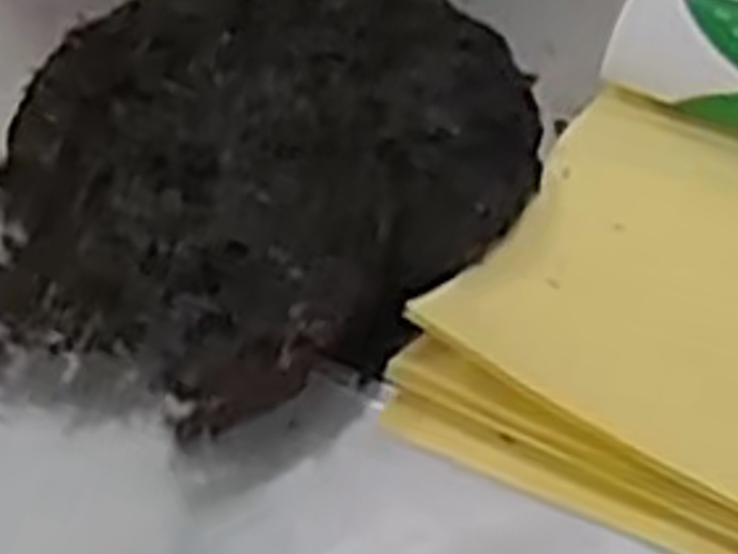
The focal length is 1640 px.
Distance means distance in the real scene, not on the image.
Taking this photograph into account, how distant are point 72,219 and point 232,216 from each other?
0.06 meters

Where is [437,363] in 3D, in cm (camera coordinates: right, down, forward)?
(2.3, 3.0, 56.1)

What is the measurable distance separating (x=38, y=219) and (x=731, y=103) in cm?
27.4

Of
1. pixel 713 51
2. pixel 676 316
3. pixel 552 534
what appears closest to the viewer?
pixel 552 534

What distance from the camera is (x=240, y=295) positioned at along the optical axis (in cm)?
57.6

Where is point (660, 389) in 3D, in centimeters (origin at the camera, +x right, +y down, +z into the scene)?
(10.2, 4.0, 57.6)

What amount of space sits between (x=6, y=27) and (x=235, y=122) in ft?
0.52

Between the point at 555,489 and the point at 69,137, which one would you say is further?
the point at 69,137

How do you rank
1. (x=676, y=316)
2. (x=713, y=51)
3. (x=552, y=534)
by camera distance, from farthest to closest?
(x=713, y=51) → (x=676, y=316) → (x=552, y=534)

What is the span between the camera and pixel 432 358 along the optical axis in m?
0.56

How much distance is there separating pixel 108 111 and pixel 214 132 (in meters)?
0.04

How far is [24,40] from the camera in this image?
732 mm

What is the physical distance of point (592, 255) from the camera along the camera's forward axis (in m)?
0.62

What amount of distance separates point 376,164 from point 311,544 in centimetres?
15.2

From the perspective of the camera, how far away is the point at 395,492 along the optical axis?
552mm

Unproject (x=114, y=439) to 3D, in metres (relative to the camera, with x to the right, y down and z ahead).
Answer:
(-0.091, 0.058, 0.581)

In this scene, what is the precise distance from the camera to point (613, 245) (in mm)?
626

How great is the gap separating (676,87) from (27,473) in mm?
298

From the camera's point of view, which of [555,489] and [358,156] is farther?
[358,156]

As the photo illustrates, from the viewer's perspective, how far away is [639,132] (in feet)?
2.17

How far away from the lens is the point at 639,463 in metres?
0.53

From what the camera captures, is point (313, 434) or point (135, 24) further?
point (135, 24)

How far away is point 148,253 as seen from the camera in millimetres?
590
